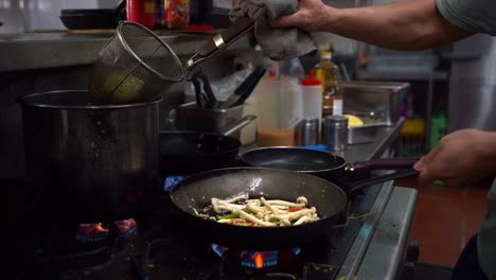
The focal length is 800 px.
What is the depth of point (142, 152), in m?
1.380
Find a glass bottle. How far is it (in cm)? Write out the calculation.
Pixel: (330, 85)
Edges: (325, 52), (333, 114)
Size in the image = √((333 - 325)² + (114 - 52)²) = 63 px
Physical size ≈ 18.0 cm
Distance = focal length × physical size / size in the image = 800 × 18.0 / 63 = 228.6 cm
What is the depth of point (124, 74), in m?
1.371
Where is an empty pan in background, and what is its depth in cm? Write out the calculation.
Pixel: (320, 163)
Edges: (240, 157), (409, 170)
Size in the image = √((409 - 240)² + (170 - 157)²) = 169 px
Physical size ≈ 36.8 cm
Distance = focal length × physical size / size in the image = 800 × 36.8 / 169 = 174.2 cm
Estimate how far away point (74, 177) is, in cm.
133.3
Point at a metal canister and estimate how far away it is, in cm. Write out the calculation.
Pixel: (335, 133)
Edges: (335, 116), (336, 150)
Size in the image = √((336 - 335)² + (150 - 116)²) = 34 px
Physical size ≈ 8.6 cm
Distance = focal length × physical size / size in the image = 800 × 8.6 / 34 = 202.4 cm
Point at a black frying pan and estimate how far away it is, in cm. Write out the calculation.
Pixel: (268, 189)
Edges: (173, 204), (414, 172)
Size in the image = √((414 - 173)² + (204 - 172)²) = 243 px
Physical size ≈ 45.4 cm
Distance = focal length × physical size / size in the image = 800 × 45.4 / 243 = 149.5 cm
